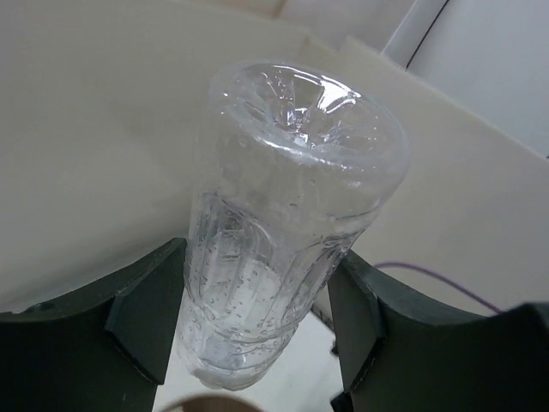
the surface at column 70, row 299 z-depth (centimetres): 8.0
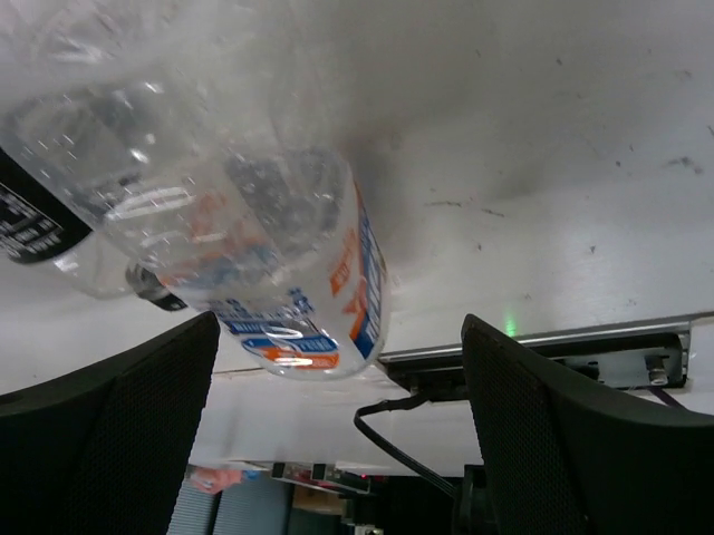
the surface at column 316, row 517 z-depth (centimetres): 465.5
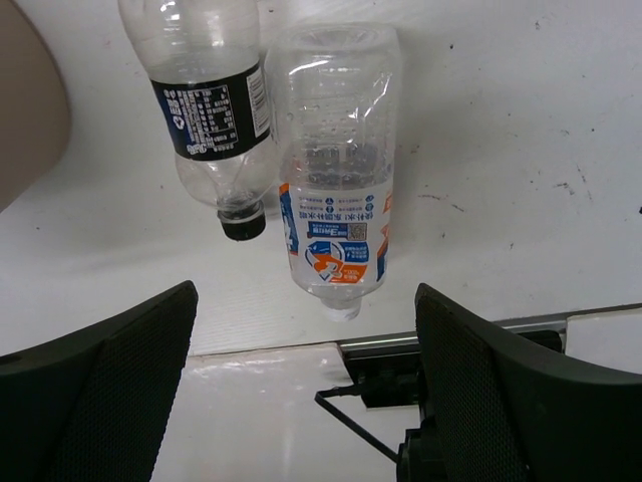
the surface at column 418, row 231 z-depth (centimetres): 29.4
